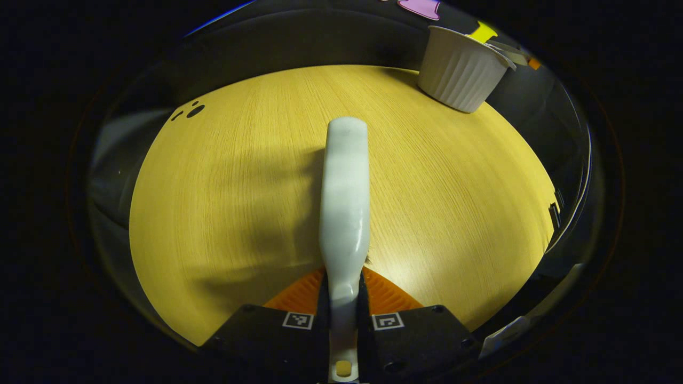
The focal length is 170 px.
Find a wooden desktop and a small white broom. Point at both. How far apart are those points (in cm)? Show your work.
Wooden desktop: pixel (224, 202), depth ≈ 16.0 cm
Small white broom: pixel (344, 202), depth ≈ 11.3 cm
Gap across the image ≈ 13.5 cm
Depth gap = 16.0 - 11.3 = 4.7 cm
Distance = sqrt(gap across the image^2 + depth gap^2) = sqrt(13.5^2 + 4.7^2) = 14.3 cm
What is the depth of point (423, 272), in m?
0.138
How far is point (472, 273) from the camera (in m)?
0.134
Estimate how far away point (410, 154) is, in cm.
19.3
